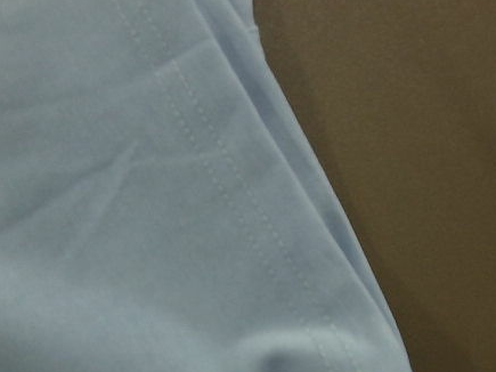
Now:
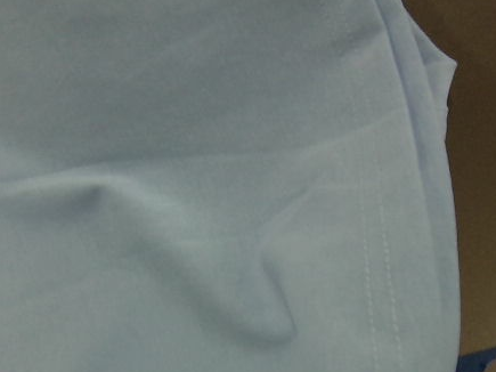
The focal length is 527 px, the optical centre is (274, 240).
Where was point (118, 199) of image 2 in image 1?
out of view
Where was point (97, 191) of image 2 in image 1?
out of view
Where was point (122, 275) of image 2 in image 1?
out of view
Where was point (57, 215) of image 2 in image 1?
out of view
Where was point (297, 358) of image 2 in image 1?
out of view
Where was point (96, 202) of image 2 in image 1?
out of view
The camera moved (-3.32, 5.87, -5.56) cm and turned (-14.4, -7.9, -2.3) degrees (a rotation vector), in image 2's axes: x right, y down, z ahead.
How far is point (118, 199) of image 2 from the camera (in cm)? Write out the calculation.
In image 1: out of view, so can't triangulate
Depth ≈ 22.4 cm
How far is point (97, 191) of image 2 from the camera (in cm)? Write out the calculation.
In image 1: out of view, so can't triangulate
Depth ≈ 22.5 cm
